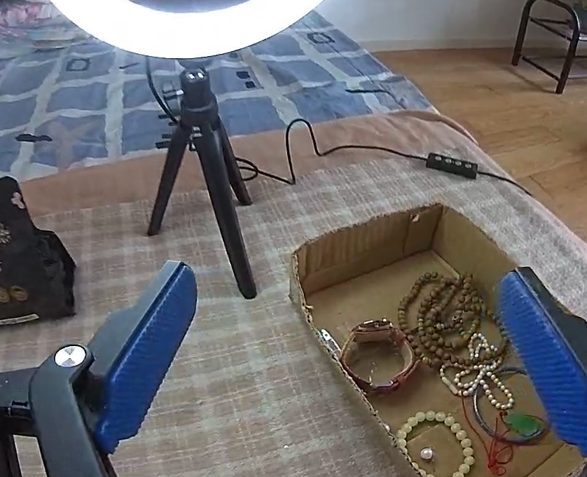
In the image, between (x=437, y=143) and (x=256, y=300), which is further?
(x=437, y=143)

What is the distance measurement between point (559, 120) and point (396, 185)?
4.087 ft

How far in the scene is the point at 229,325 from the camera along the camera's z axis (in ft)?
1.235

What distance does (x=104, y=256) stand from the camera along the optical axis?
42.6 cm

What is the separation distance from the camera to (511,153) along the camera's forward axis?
1.180m

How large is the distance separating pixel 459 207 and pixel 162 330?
454mm

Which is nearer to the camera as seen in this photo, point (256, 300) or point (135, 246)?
point (256, 300)

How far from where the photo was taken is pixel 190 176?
0.526m

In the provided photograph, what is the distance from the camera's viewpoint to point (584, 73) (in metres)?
1.718

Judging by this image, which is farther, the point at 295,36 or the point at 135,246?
the point at 295,36

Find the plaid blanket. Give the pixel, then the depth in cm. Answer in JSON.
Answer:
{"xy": [237, 445], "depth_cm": 29.6}

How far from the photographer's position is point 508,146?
120.9 centimetres

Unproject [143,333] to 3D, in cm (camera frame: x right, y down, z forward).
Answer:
(-3.4, 2.2, 9.2)

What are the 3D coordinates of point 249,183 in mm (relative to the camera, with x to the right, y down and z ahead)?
(-53, -65, 519)

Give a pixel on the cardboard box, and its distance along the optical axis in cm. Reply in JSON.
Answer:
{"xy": [370, 233], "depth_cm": 38.7}

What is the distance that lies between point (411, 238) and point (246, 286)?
0.540 ft

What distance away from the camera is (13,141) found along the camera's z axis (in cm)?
59.5

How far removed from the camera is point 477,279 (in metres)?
0.382

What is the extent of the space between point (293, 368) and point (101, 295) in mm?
195
